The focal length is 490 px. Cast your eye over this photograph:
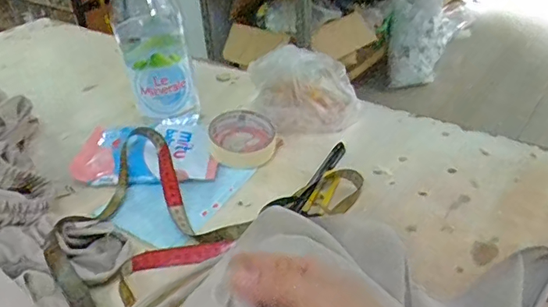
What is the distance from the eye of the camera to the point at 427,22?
93.14 inches

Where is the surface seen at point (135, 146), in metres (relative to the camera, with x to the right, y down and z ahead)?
(-0.170, -0.009, 0.599)

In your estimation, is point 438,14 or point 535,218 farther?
point 438,14

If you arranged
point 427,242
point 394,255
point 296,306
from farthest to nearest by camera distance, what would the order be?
point 427,242
point 394,255
point 296,306

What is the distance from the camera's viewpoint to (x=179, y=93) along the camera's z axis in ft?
2.055

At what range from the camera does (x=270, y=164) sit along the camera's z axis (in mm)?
592

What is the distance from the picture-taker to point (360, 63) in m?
2.132

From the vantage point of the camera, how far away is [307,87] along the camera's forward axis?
59.5cm

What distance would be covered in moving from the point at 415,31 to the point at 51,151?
193.1 cm

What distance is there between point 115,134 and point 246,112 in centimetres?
17.0

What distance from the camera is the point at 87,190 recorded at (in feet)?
1.909

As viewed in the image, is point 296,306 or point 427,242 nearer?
point 296,306

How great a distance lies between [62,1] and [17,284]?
211.0cm

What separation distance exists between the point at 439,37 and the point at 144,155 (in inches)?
86.43

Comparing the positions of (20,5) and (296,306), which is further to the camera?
(20,5)

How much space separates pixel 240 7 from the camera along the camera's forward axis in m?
1.930

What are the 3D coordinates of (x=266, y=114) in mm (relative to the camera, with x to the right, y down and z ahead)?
(-10, -52, 656)

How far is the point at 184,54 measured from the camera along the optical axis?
0.621 metres

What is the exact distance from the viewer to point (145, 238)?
0.498 metres

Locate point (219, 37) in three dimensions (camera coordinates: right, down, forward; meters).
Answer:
(-0.220, -0.472, 1.975)

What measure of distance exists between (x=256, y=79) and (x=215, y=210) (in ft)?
0.666

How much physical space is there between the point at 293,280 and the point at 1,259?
320 millimetres

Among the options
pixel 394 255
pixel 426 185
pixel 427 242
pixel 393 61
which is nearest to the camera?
pixel 394 255
